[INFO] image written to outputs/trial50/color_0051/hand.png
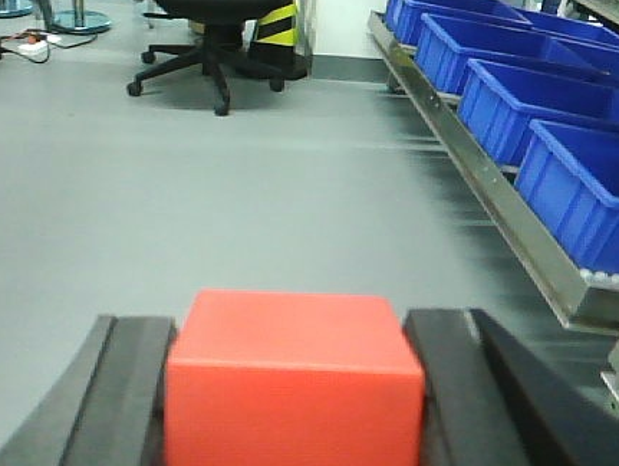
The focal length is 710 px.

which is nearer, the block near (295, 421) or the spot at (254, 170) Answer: The block near (295, 421)
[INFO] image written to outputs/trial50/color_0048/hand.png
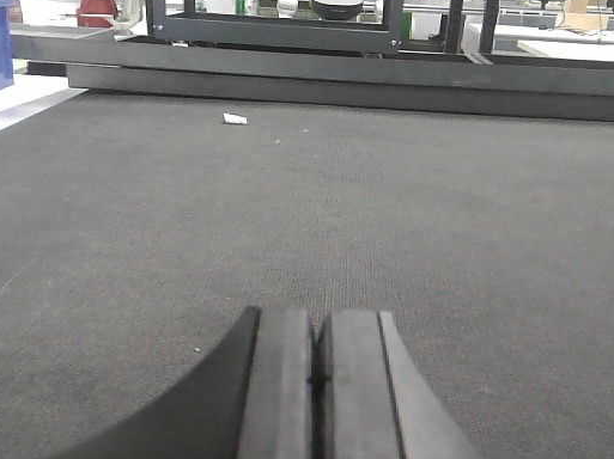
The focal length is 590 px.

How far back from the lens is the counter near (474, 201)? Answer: ~60 centimeters
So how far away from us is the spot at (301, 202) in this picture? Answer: ~57 centimeters
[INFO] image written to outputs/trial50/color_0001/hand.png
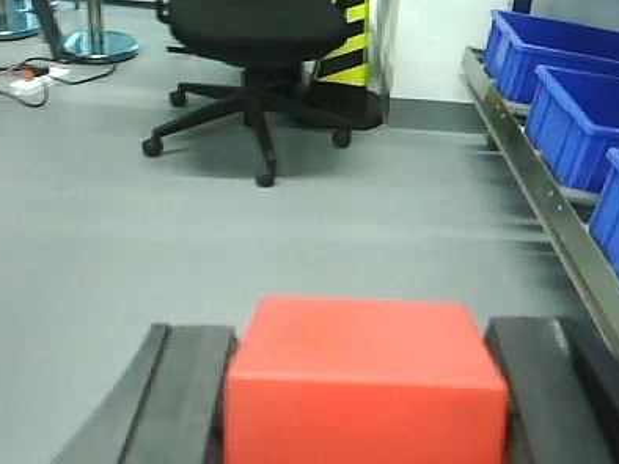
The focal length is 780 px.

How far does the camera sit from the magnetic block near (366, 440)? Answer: ~9 centimeters
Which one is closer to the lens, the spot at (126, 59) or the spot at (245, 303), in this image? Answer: The spot at (245, 303)
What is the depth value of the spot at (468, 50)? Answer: ~231 centimeters
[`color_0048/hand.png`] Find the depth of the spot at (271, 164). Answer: ~68 centimeters
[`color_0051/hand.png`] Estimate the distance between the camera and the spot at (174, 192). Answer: ~216 centimeters
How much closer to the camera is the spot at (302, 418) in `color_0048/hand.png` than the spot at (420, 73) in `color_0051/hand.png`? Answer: 217 centimeters
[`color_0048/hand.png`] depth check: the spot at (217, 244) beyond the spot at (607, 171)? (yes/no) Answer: No
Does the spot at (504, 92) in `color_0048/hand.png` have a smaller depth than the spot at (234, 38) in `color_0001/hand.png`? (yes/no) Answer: Yes
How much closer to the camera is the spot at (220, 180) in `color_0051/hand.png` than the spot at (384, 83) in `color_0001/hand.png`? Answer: 38 centimeters
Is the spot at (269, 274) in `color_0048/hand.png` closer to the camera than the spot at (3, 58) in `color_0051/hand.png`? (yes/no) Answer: Yes
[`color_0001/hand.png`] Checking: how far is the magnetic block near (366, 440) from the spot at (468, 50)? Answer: ~233 centimeters
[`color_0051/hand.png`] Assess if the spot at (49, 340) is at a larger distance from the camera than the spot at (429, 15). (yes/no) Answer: No
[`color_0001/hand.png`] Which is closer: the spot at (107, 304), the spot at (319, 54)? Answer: The spot at (107, 304)
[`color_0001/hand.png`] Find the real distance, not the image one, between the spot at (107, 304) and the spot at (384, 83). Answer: ~130 centimeters
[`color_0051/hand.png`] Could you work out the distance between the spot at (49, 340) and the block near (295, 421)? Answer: ~159 centimeters
